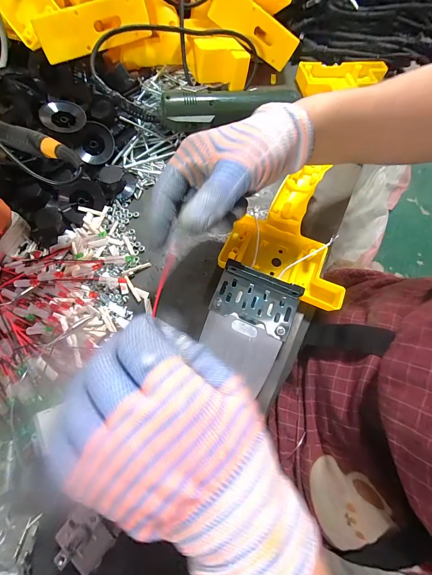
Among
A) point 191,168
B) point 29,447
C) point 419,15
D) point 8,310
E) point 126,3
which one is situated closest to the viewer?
point 191,168

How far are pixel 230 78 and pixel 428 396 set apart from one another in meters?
0.413

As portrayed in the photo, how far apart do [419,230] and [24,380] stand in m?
1.518

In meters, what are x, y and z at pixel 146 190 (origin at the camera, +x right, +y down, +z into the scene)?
(-0.086, -0.121, 0.332)

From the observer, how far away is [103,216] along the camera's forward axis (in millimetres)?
303

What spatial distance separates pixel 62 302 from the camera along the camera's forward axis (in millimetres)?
266

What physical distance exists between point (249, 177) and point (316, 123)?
7.4cm

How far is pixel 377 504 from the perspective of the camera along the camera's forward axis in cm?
30.5

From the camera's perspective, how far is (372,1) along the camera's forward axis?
1.322 feet

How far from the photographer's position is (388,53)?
1.365 ft

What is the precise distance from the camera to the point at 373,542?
316 mm

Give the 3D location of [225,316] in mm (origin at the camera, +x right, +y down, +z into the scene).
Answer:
(7, 26, 266)

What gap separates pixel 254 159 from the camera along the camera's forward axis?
0.592 ft

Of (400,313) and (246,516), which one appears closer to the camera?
(246,516)

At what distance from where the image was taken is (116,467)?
127 millimetres

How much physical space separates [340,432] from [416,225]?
1.284 m

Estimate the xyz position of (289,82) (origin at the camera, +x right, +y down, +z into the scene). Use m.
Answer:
(0.112, -0.320, 0.420)

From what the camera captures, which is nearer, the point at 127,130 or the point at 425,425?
the point at 425,425

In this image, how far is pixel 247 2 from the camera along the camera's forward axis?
33.7cm

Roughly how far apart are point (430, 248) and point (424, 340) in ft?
4.254

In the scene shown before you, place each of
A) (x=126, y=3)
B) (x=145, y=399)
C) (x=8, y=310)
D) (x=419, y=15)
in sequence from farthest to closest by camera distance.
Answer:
(x=419, y=15) > (x=126, y=3) > (x=8, y=310) > (x=145, y=399)

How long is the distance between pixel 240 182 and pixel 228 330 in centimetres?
13.7

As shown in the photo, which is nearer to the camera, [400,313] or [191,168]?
[191,168]
